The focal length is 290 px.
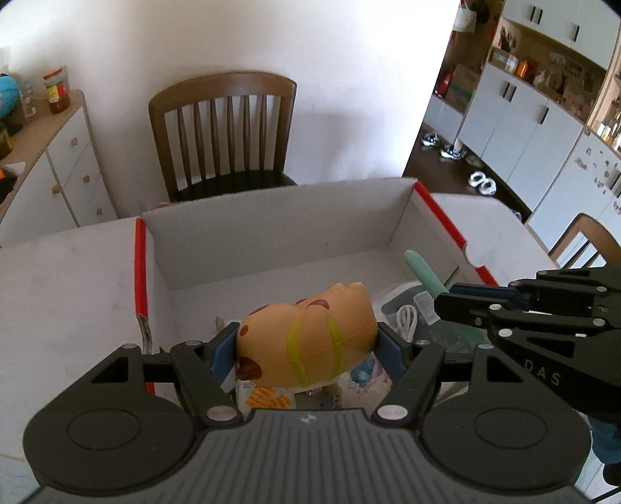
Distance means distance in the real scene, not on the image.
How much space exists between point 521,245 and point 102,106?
1171 mm

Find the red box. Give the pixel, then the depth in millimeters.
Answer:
(438, 211), 271 millimeters

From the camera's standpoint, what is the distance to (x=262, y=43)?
70.3cm

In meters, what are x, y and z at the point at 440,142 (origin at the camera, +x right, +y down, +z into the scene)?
(1.239, -1.075, 2.348)

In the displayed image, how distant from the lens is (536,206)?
1.61 meters

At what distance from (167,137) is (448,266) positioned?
2.642ft

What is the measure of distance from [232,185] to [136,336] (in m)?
0.76

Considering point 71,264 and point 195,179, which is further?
point 195,179

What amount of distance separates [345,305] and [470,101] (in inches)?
103.83

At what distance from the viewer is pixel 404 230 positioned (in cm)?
33.1

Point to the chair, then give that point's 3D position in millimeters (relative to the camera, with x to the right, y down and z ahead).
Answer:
[231, 132], at (-251, -414, 872)

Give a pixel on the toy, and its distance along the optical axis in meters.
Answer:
[307,341], 0.119 meters

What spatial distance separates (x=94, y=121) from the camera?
687mm

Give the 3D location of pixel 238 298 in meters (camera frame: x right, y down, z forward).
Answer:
(-0.072, 0.042, 0.296)

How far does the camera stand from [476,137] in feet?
6.59

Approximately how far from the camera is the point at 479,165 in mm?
2119

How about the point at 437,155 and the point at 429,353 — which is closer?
the point at 429,353

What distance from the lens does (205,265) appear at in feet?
0.91

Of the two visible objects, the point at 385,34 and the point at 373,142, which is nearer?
the point at 385,34

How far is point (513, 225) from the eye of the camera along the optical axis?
0.47 metres
